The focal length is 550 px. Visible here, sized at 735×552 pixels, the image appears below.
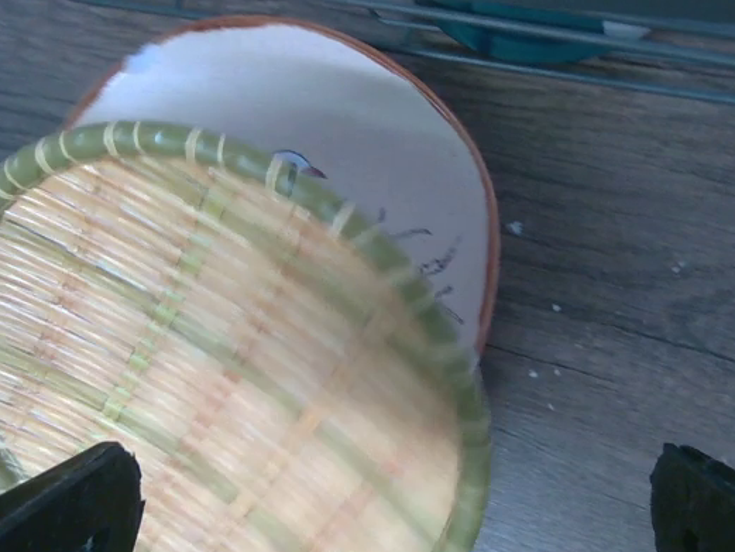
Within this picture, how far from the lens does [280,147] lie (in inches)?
8.81

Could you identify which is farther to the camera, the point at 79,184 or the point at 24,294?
the point at 24,294

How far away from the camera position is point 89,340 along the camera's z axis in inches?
6.90

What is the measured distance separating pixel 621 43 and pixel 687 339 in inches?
4.33

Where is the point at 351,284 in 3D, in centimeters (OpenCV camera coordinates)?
(-0.4, 0.2, 14.1)

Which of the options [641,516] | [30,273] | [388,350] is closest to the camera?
[388,350]

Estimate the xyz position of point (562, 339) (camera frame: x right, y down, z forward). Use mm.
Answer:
(76, 25, 210)

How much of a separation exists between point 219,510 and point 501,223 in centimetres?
14.8

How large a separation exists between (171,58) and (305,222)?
0.135 m

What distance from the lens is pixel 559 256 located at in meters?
0.214

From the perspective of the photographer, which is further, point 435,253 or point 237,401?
point 435,253

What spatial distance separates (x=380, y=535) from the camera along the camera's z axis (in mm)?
165

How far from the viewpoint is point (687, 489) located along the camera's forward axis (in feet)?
0.265

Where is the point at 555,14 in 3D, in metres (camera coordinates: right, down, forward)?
(0.060, -0.084, 0.174)

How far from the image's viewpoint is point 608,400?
204mm

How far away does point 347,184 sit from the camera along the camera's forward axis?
0.215 meters

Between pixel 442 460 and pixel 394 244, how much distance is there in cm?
6.2

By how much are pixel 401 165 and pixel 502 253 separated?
0.054 metres

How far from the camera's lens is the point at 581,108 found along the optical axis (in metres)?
0.217

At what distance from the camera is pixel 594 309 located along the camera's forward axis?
0.208 m

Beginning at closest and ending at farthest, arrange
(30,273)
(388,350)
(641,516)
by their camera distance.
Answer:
(388,350) < (30,273) < (641,516)

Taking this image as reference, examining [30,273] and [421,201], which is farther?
[421,201]

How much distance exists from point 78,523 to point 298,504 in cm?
10.4
